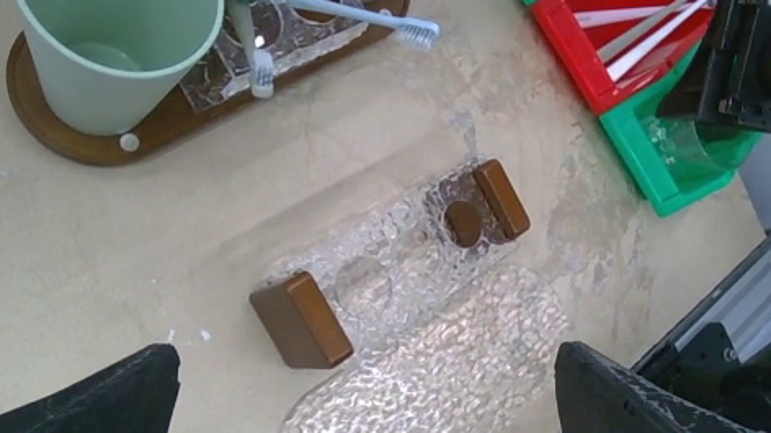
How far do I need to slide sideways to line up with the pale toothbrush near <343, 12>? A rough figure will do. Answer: Just about 23 millimeters to the left.
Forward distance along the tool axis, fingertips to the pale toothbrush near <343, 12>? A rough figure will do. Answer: Approximately 275 millimeters.
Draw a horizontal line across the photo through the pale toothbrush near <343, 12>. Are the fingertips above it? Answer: No.
